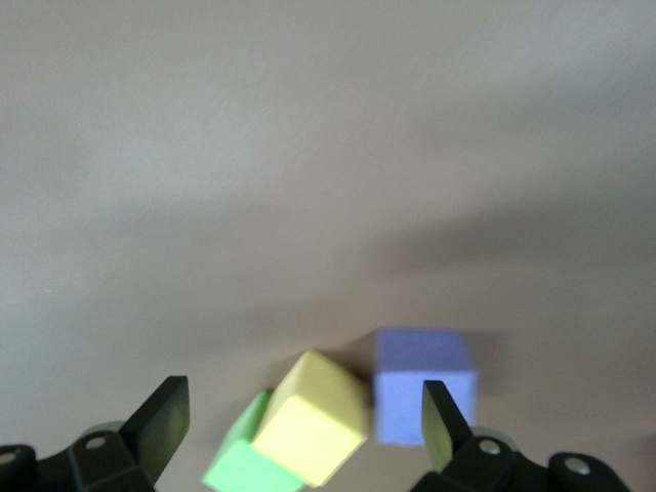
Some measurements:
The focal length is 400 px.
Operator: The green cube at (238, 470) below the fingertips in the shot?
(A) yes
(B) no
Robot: A
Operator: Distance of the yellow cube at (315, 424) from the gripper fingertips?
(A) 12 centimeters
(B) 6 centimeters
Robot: A
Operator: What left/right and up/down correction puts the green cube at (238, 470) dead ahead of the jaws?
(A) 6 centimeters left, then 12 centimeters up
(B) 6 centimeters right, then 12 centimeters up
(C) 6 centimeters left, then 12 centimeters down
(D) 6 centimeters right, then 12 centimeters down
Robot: C
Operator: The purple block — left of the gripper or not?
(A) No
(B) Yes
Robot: A
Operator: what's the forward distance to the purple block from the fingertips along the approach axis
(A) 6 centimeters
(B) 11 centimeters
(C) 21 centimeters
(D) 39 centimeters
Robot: B
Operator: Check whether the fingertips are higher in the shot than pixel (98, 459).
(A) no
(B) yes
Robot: B
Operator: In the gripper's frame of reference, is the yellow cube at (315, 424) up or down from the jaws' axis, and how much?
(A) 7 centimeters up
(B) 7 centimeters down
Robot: B
